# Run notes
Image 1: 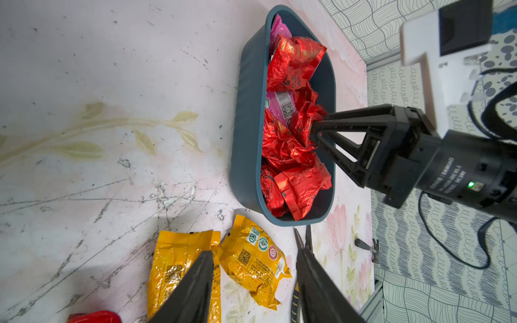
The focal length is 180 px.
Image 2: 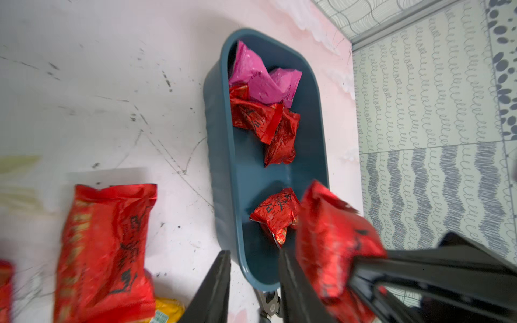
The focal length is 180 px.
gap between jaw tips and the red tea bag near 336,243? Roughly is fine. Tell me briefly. I'd put it at 42 mm.
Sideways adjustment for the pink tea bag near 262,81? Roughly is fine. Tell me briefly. About 9 mm right, I think.
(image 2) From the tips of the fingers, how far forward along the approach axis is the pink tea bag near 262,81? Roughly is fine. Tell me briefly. 155 mm in the pointing direction.
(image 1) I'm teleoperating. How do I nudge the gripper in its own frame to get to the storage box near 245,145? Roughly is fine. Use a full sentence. The storage box near 245,145 is 10 mm left, 10 mm up and 119 mm forward.
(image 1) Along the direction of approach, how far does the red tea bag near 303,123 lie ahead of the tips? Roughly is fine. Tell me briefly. About 145 mm.
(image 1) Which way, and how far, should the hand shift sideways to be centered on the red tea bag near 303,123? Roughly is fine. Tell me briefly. My estimate is 57 mm right.
